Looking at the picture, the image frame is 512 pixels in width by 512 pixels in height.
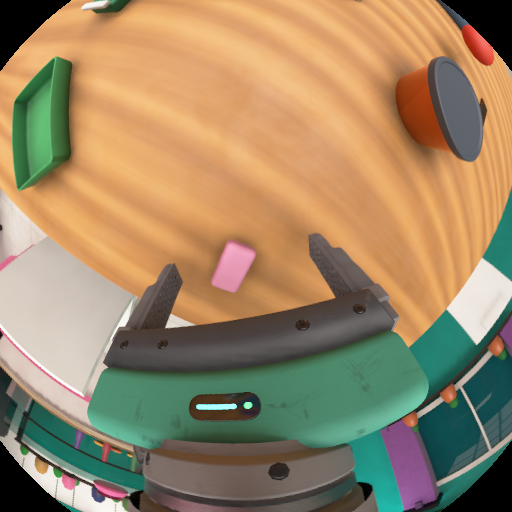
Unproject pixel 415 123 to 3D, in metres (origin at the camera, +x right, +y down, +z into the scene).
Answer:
(0.149, -0.124, 0.101)

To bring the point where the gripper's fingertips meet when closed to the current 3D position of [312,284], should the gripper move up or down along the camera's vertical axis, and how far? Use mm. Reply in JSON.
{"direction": "down", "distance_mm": 28}

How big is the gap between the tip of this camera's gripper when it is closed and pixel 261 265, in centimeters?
3.7

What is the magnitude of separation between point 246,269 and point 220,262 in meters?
0.02

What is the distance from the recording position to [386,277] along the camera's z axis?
0.21 meters

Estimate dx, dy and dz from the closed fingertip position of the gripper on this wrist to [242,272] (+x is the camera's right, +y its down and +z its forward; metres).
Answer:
(0.000, 0.012, 0.018)

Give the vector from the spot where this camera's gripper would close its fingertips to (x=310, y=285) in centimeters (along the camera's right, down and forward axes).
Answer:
(7.1, 3.0, 4.9)

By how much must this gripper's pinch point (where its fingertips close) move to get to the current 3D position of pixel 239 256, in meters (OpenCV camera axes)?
(-0.002, -0.002, 0.010)

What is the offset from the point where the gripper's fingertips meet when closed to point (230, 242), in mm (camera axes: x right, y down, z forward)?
(-10, -14, 7)

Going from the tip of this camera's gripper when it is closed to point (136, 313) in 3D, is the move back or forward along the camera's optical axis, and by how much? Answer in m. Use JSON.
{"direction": "back", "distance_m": 0.056}

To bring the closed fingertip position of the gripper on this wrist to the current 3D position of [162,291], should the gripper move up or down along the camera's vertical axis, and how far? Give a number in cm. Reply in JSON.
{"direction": "down", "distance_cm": 2.2}

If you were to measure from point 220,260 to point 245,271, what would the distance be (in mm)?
24

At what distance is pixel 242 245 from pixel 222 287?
0.05 meters

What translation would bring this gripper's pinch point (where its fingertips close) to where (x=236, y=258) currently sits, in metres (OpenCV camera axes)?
(-0.005, -0.001, 0.010)

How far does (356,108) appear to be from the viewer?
116mm

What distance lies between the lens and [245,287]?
19.6 centimetres

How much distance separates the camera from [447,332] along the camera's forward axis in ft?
4.53

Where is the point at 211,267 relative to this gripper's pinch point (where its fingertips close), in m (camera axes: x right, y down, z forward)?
(-0.032, 0.008, 0.029)

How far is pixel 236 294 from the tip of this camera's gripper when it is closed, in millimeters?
61

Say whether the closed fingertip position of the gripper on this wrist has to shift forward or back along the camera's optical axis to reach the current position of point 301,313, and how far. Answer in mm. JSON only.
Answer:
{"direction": "back", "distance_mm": 90}
